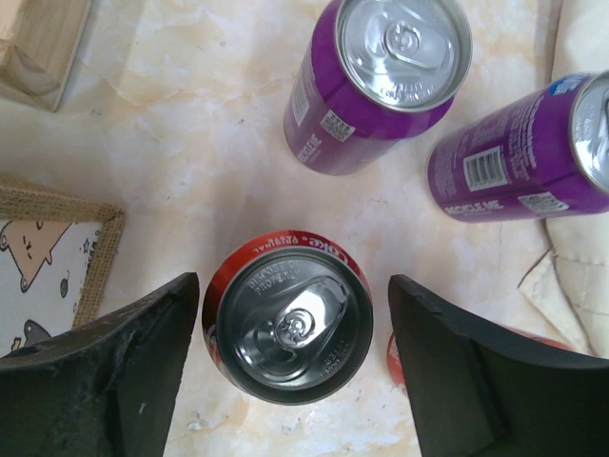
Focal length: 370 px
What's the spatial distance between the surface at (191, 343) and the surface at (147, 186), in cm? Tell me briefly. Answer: They're about 10.0 cm apart.
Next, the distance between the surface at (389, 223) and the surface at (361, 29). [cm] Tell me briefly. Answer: Looks like 14.3 cm.
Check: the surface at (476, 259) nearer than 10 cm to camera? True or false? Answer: false
